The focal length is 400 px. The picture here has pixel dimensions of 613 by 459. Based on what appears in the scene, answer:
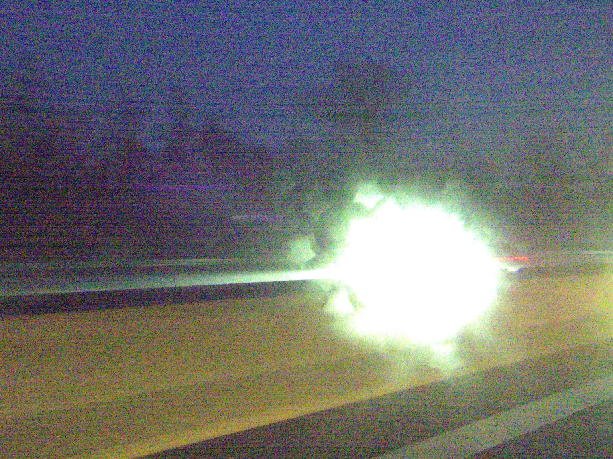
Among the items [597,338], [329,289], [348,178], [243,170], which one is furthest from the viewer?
[243,170]

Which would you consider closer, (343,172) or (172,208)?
(343,172)

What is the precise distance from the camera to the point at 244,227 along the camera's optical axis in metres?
60.7

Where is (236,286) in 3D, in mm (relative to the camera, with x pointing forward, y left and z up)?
(4455, 790, -617)

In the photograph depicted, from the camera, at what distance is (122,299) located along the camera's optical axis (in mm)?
3784

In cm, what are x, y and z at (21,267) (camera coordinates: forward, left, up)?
(1757, 1263, -162)

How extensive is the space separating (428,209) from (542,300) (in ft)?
120

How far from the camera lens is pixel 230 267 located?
2229 cm

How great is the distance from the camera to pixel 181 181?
53.0 metres

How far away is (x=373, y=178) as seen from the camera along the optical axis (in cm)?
4415

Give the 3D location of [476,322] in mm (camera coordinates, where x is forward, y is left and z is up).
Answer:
(4596, -1981, -1040)

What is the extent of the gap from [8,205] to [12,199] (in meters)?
0.78

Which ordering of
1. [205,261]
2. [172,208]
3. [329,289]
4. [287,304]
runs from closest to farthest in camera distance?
1. [287,304]
2. [329,289]
3. [205,261]
4. [172,208]

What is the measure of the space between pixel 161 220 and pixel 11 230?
54.1 feet

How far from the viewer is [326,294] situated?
362 centimetres

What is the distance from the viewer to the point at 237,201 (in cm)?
6014

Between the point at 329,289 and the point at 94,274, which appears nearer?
the point at 329,289

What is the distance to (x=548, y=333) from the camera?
16.9ft

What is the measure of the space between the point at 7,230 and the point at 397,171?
44596 mm

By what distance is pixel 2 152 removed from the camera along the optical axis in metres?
44.1

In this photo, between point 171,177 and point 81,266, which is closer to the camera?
point 81,266

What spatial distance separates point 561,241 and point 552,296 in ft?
191

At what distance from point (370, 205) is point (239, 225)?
2399cm
